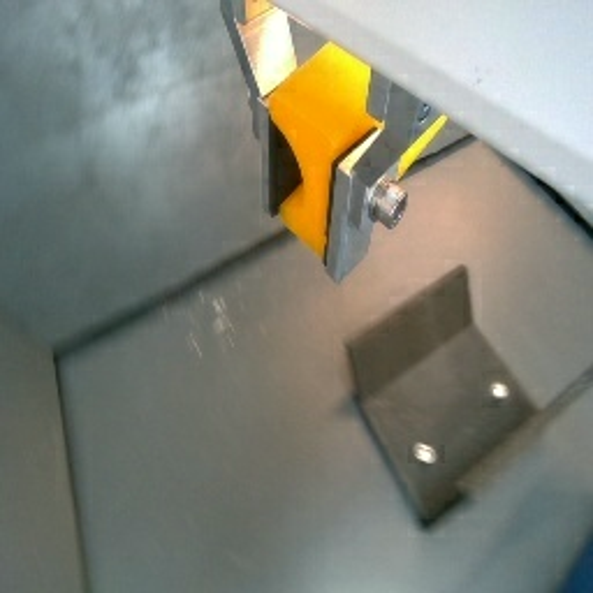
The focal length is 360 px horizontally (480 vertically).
Point to any fixture, then give the depth in mm. (434, 383), 286 mm
How far off is pixel (149, 501) from whoever took this picture? Report lengths in mm. 252 mm
